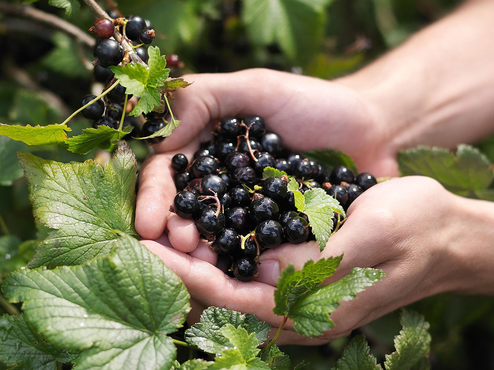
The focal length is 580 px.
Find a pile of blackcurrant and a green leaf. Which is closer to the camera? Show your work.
Pile of blackcurrant: at (251, 195), depth ≈ 32.6 cm
Green leaf: at (81, 205), depth ≈ 29.3 cm
Comparison: 29.3 < 32.6
Closer to the camera: green leaf
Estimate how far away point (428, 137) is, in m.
0.46
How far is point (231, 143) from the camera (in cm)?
35.0
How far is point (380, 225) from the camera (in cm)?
30.3
